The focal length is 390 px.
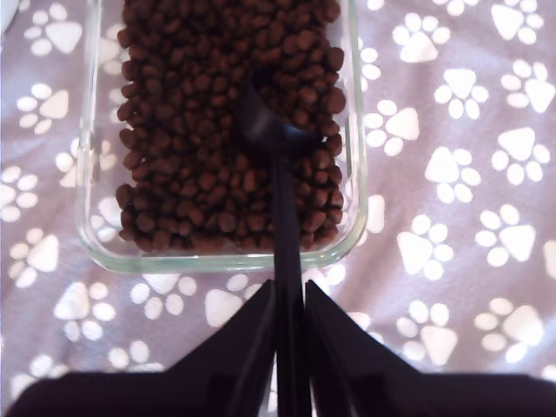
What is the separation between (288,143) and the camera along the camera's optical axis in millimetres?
172

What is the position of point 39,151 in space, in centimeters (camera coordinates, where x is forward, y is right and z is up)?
(22.6, -14.0, 3.4)

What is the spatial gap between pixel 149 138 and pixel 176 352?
0.363 ft

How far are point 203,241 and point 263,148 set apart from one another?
0.05 m

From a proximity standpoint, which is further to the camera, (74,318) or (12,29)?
(12,29)

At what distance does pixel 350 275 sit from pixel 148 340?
0.11 metres

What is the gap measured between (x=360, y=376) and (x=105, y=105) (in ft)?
0.72

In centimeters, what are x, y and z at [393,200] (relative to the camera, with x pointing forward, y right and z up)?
(22.1, 6.2, 0.6)

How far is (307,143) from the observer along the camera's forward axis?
17.6cm

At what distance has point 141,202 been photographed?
7.00 inches

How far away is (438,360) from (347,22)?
20.0cm

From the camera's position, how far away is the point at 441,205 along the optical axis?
0.723 feet

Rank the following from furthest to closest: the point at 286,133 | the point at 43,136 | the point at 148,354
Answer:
the point at 43,136, the point at 148,354, the point at 286,133

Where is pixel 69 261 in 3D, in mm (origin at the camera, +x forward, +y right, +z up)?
(215, -117, -27)

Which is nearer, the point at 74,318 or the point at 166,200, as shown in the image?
the point at 166,200

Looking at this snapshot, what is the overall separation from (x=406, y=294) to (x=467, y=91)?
12.4cm

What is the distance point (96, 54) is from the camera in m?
0.24

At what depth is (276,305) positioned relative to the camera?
0.394ft

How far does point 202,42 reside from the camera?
0.623ft

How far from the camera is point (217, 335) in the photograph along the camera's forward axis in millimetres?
93

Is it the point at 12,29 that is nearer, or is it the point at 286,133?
the point at 286,133

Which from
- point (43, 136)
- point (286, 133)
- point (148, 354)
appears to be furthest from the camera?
point (43, 136)

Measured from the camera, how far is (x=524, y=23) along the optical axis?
0.783ft
